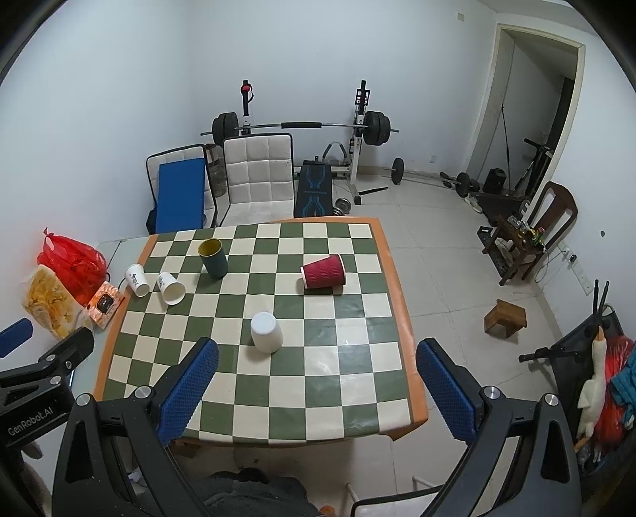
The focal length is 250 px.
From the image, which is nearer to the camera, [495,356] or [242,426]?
[242,426]

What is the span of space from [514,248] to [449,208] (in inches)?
33.10

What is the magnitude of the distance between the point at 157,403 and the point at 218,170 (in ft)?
8.086

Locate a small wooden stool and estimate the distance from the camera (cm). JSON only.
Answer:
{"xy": [506, 318], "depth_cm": 122.6}

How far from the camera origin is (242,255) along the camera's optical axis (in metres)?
0.760

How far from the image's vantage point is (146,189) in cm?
118.9

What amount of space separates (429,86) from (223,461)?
336.1 cm

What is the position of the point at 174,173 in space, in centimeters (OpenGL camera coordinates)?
(-80.8, 54.7, -115.4)

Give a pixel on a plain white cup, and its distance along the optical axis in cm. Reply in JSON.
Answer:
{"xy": [266, 332], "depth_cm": 50.3}

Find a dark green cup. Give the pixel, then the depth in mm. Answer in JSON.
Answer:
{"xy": [212, 257], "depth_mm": 626}

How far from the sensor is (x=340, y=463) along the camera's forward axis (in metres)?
0.888

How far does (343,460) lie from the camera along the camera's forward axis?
89.9 cm

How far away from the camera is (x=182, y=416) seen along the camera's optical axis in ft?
0.244

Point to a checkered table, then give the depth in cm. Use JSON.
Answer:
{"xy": [358, 382], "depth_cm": 52.0}

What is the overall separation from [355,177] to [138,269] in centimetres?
238.8

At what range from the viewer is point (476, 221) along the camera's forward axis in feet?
7.239

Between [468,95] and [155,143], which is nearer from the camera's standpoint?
[155,143]

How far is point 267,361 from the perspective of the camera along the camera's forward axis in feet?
1.798

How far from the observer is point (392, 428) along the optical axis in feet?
1.460

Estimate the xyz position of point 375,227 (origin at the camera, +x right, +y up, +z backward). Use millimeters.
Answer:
(221, 155, -869)

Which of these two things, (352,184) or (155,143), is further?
(352,184)

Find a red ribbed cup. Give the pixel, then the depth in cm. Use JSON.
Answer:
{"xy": [323, 271], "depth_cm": 64.1}
